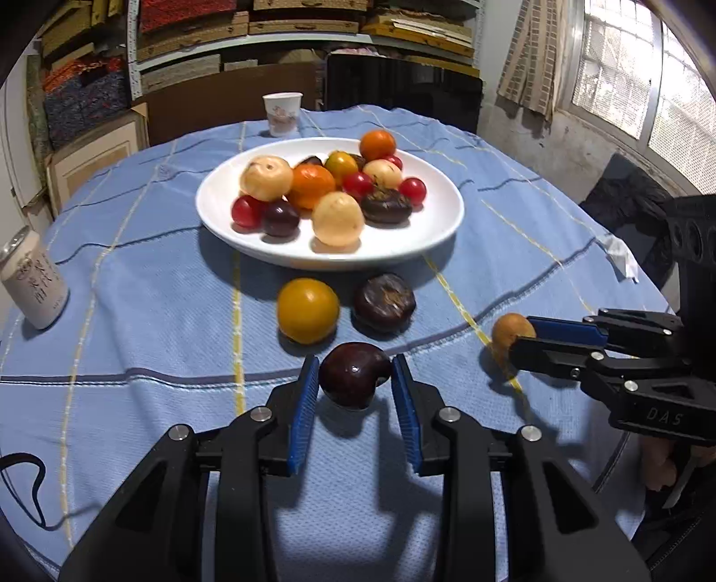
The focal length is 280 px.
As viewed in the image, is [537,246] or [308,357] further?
[537,246]

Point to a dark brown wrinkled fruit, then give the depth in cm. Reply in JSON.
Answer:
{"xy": [385, 302], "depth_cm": 16.7}

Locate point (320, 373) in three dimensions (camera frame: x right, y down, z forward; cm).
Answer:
(-1.5, 3.4, 11.8)

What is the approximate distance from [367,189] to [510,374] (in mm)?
205

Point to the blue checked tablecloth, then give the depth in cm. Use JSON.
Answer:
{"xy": [134, 314], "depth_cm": 15.9}

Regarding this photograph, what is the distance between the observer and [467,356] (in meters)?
0.165

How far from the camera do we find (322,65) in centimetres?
97.7

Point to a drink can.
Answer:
(34, 282)

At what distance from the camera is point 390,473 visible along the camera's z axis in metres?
0.116

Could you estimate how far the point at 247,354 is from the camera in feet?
0.514

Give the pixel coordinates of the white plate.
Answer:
[215, 211]

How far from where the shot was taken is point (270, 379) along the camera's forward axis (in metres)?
0.148

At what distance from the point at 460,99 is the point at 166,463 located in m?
1.845

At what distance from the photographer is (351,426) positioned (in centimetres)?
13.3

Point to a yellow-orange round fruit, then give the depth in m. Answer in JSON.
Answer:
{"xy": [308, 310], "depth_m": 0.147}

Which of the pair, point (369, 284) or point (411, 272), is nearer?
point (369, 284)

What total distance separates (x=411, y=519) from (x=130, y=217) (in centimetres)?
40.4

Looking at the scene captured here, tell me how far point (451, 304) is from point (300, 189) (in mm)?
157

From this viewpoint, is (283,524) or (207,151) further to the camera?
(207,151)

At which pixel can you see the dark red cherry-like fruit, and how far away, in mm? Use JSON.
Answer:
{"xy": [354, 375], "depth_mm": 110}

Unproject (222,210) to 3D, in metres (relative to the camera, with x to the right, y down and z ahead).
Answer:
(-0.123, -0.079, 0.228)

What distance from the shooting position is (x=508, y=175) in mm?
381

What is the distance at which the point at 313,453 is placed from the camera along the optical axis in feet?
0.399
